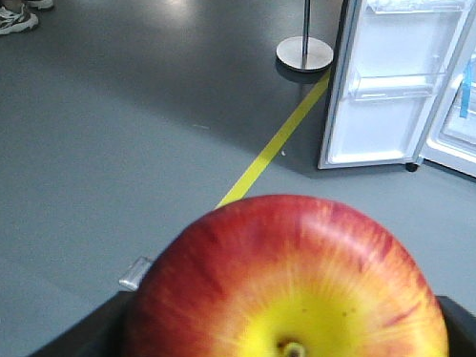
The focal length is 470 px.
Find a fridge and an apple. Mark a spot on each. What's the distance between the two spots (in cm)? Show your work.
Fridge: pixel (460, 82), depth: about 159.6 cm
Apple: pixel (285, 329), depth: about 9.6 cm
Offset across the image: about 74.7 cm
Depth offset = 159.6 - 9.6 = 150.0 cm
Total distance = sqrt(offset across the image^2 + depth offset^2) = sqrt(74.7^2 + 150.0^2) = 167.6 cm
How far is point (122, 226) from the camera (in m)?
1.572
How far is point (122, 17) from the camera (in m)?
2.436
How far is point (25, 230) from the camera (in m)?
1.543
